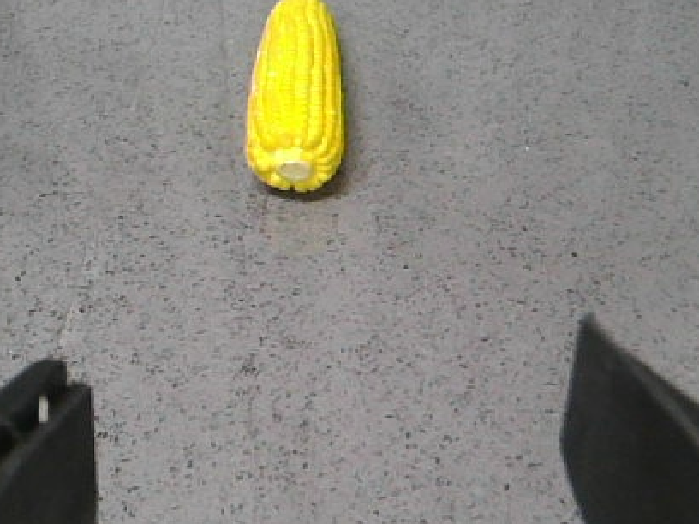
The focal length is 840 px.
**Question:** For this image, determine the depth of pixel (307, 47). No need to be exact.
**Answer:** 0.46 m.

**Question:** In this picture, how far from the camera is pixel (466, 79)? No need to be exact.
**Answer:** 0.52 m.

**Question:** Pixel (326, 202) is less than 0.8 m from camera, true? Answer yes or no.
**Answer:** Yes.

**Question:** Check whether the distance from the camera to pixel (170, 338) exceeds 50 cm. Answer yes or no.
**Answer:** No.

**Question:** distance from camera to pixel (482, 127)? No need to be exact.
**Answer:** 0.49 m.

